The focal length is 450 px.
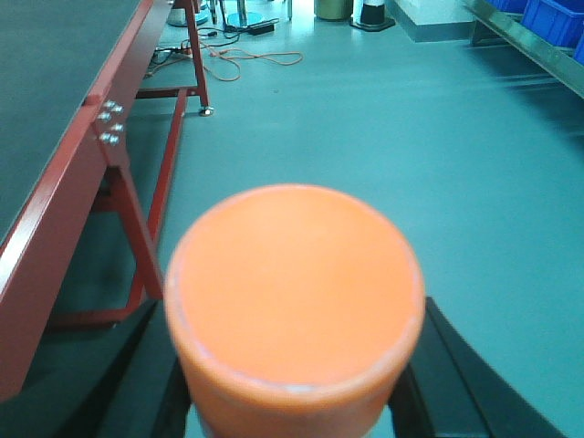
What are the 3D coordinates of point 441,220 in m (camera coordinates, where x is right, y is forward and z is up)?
(0.573, 1.614, -0.075)

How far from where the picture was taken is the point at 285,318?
3.23 inches

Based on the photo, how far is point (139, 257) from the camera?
108.9 centimetres

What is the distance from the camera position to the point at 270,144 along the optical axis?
204.0cm

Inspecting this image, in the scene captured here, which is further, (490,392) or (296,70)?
(296,70)

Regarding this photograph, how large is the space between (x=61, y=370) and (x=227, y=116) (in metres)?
2.23

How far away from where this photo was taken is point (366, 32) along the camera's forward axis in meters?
2.99

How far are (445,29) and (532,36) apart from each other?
0.80 meters

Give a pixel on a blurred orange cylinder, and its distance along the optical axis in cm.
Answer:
(297, 284), 8.7 cm

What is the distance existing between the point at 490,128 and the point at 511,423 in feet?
7.26

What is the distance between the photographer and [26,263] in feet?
1.79

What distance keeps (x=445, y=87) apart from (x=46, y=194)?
2.19 m

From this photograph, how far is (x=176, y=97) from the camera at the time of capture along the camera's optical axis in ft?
7.39

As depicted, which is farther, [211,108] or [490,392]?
[211,108]

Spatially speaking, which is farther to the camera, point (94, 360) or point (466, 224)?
point (466, 224)

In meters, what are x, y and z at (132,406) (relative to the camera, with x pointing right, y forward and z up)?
(-0.028, 0.085, -0.039)

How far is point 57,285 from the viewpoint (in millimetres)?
591

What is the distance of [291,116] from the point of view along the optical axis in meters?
2.22
